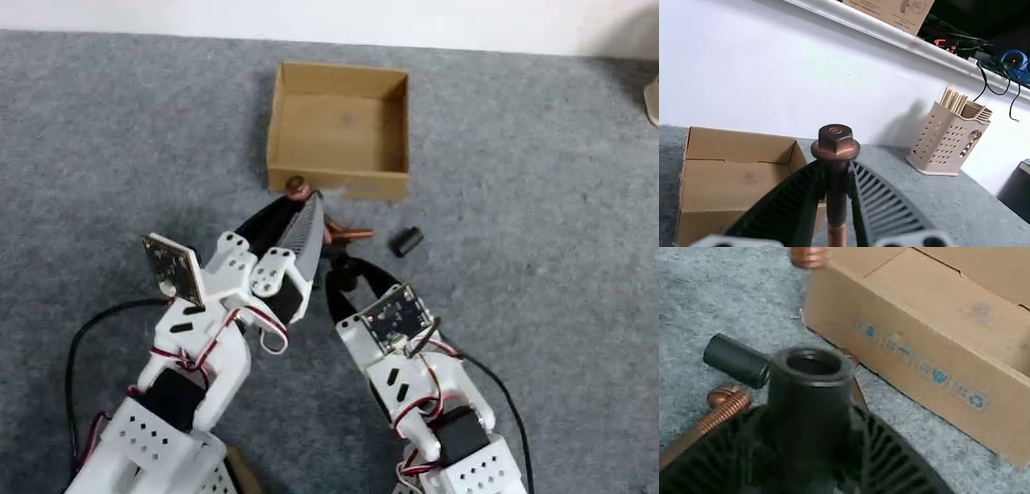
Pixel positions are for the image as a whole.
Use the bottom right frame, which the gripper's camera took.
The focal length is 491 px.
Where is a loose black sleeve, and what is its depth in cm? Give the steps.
Pixel: (735, 359)
Edges: (731, 376), (744, 346)
Apparent size = sqrt((744 - 731)^2 + (376 - 346)^2) = 33 px
Real size: about 1.7 cm
Depth = focal length * real size / apparent size = 491 * 1.7 / 33 = 25.3 cm
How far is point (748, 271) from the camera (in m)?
0.33
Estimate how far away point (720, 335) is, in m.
0.26
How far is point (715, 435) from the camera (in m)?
0.11
